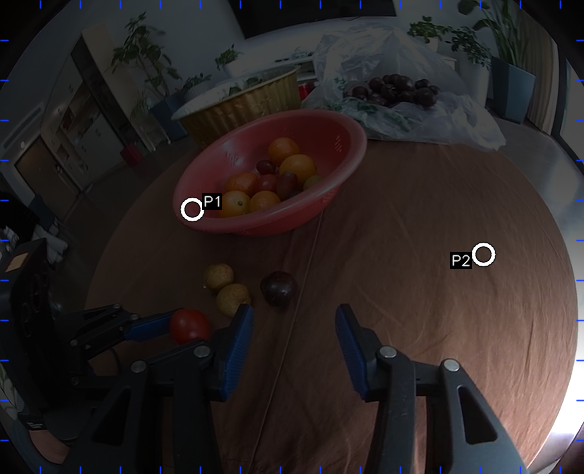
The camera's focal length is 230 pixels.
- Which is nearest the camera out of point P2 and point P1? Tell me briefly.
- The nearer one is point P2.
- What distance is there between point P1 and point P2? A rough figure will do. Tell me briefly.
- They're about 26 cm apart.
